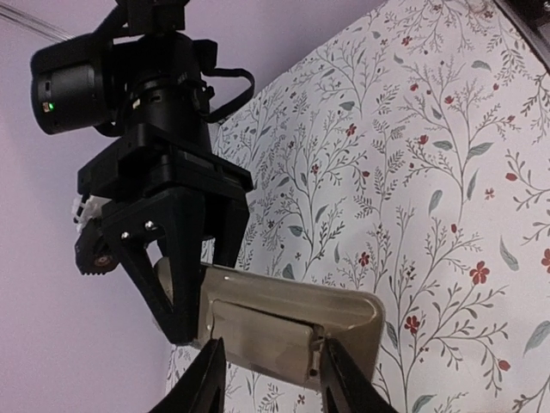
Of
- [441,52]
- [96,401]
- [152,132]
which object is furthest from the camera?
[96,401]

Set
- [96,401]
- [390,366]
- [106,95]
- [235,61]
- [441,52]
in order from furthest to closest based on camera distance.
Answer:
[235,61]
[96,401]
[441,52]
[390,366]
[106,95]

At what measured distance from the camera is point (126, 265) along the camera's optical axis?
14.7 centimetres

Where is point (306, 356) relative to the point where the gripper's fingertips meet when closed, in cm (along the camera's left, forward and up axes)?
(-1.3, 1.3, -0.9)

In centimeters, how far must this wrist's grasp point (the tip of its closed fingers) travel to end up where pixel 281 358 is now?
2.4

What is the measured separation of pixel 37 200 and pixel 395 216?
0.66 meters

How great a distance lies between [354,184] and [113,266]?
0.27 meters

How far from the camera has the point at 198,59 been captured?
0.628 feet

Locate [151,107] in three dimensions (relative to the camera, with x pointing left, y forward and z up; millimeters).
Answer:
(71, 156, 56)

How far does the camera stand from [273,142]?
532 mm

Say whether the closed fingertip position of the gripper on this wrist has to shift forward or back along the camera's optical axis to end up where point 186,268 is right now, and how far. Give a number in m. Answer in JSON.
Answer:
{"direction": "forward", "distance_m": 0.041}

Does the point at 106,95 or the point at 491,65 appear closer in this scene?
the point at 106,95

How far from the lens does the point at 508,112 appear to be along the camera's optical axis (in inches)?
8.18

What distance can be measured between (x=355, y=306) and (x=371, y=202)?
0.728 ft

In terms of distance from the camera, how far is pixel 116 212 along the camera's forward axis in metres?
0.15

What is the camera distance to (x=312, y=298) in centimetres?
11.5

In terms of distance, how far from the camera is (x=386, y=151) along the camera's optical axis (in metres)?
0.32

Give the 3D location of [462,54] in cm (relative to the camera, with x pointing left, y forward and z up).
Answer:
(-22.4, 26.6, 17.4)

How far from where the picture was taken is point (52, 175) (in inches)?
20.49

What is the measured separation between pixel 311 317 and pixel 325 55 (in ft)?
1.70

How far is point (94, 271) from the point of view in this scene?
0.649ft

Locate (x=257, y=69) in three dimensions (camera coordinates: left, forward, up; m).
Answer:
(0.039, 0.691, 0.336)

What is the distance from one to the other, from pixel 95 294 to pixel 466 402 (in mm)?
637

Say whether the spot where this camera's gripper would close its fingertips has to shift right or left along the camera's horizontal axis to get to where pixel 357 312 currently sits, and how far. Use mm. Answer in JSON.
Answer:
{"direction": "right", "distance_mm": 33}

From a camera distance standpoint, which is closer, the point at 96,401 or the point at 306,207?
the point at 306,207

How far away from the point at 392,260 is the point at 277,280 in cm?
18.0

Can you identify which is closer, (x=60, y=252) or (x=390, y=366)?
(x=390, y=366)
